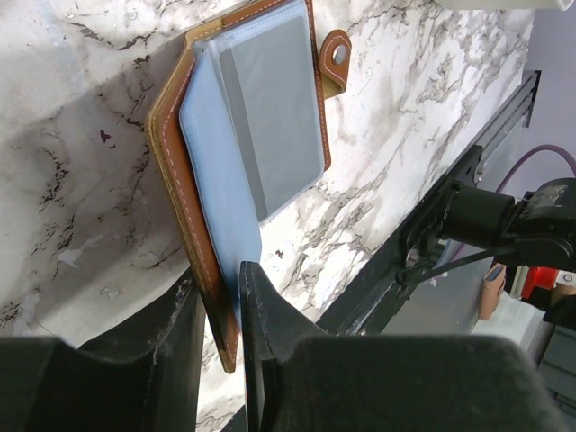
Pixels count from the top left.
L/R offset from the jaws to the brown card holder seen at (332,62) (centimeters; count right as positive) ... 5.2
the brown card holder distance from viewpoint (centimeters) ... 19.4
